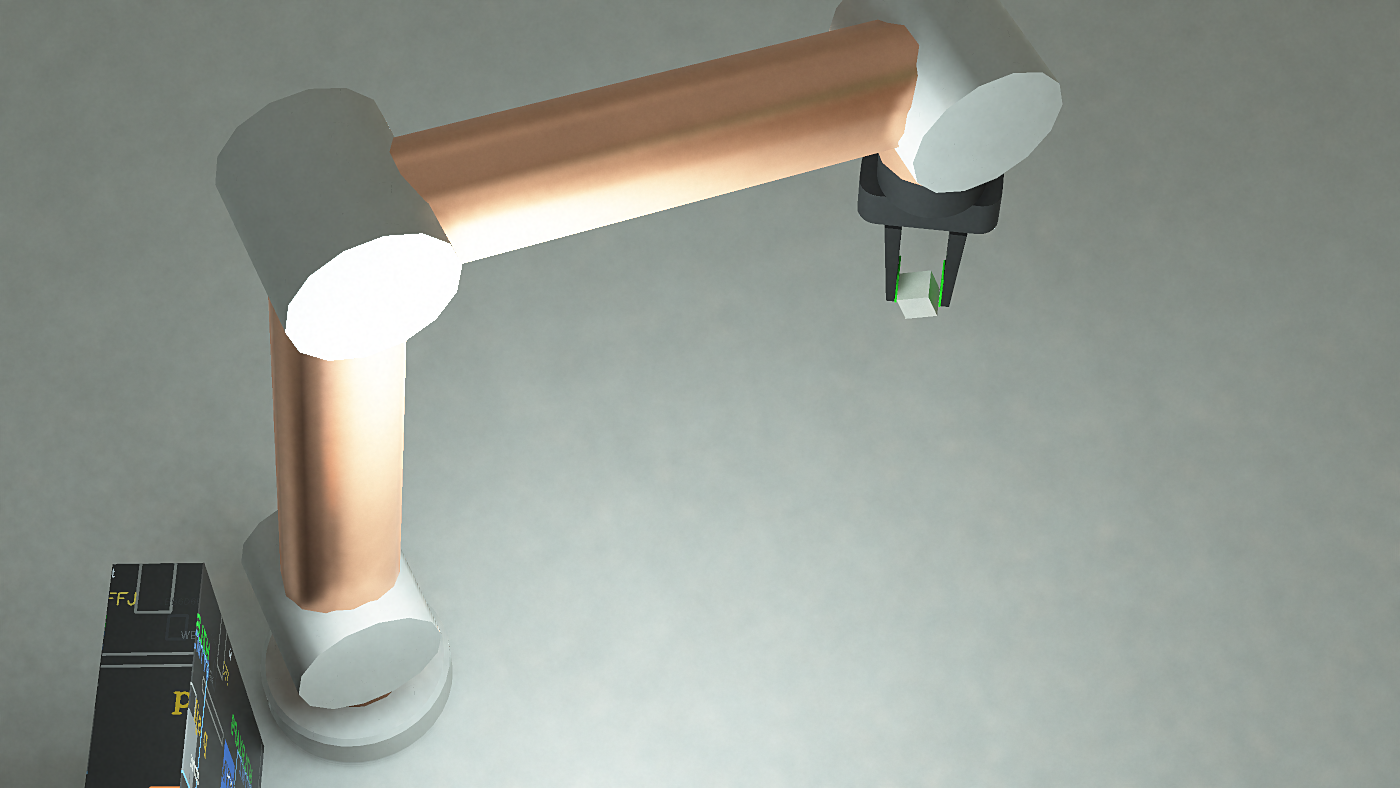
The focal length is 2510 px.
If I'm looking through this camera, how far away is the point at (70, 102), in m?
Roughly 2.17 meters.

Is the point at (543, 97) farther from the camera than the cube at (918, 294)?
Yes.

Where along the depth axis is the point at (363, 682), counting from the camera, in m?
Roughly 1.75 meters.

